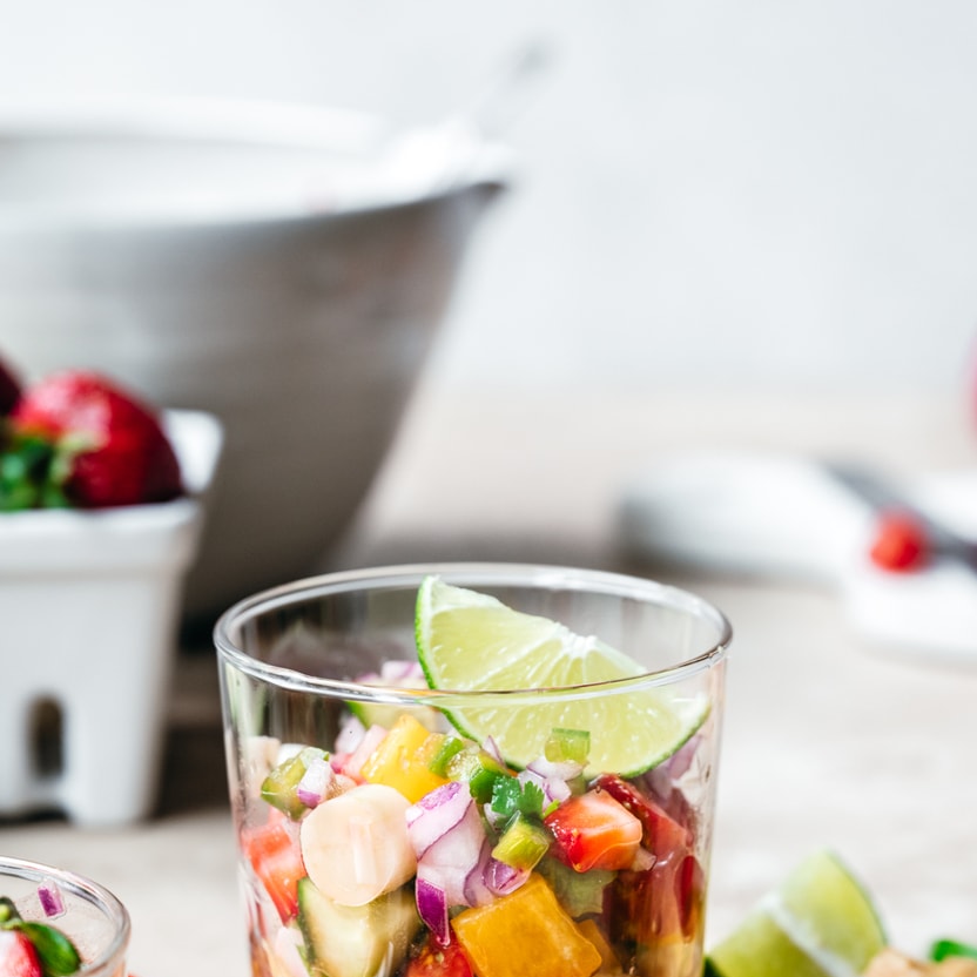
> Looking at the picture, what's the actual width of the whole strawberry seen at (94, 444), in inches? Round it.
1in
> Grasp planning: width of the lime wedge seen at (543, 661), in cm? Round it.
2cm
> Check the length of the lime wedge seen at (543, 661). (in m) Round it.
0.04m
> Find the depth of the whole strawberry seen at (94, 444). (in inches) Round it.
24in
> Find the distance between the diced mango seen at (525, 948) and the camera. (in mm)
419mm
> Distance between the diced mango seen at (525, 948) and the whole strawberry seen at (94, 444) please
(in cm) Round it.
21cm
